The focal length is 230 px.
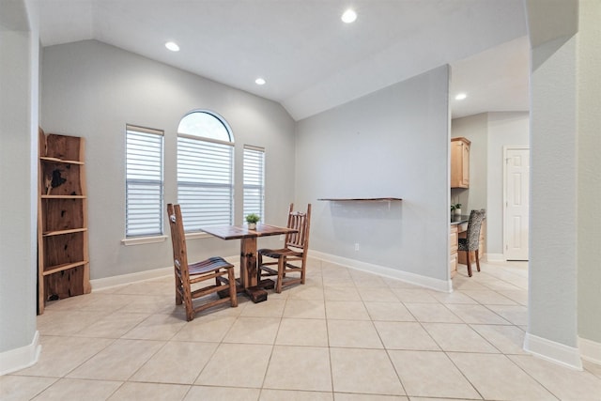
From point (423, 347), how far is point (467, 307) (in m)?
1.09

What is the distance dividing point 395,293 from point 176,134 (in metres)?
3.77

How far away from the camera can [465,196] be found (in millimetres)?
4586

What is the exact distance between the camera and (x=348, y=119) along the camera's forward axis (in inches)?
158

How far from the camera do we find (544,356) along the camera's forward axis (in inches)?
64.8

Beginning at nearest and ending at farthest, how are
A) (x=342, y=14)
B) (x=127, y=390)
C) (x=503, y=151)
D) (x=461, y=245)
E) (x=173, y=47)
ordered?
(x=127, y=390), (x=342, y=14), (x=173, y=47), (x=461, y=245), (x=503, y=151)

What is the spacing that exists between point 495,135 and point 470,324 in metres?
3.93

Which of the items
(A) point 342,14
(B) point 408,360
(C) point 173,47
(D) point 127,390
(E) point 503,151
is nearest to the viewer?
(D) point 127,390

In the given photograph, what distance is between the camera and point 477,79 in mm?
3141

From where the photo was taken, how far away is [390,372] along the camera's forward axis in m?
1.51

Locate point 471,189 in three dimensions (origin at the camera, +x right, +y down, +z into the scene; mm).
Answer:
(3370, -222, 4555)

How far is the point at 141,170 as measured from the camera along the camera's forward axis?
3.24 metres

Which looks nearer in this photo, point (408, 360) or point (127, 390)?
point (127, 390)

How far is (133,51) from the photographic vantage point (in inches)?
122

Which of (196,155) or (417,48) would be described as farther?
(196,155)

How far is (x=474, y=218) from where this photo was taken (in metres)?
3.47

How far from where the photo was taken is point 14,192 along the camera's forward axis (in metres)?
1.54

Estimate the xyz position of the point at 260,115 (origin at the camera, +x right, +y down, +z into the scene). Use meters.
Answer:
(-0.77, -1.63, 4.46)

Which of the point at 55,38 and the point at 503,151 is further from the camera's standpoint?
the point at 503,151

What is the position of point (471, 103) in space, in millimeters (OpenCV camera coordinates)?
(2931, -1654, 3961)

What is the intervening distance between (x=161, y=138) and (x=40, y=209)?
1580 mm

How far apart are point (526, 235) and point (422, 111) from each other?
3.40 m

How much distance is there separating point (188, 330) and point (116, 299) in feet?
4.12
